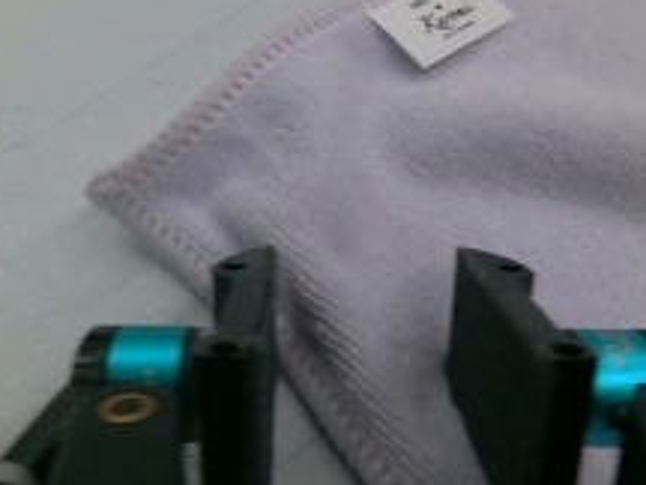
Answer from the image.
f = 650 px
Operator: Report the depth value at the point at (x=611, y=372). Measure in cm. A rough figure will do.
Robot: 8
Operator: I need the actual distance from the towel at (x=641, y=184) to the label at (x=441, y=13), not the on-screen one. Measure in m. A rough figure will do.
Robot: 0.06
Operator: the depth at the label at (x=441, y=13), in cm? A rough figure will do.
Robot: 15
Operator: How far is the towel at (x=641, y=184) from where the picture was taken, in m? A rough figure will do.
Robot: 0.13
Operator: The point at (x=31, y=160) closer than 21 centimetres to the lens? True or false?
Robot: true
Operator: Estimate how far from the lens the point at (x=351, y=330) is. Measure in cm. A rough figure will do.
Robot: 9
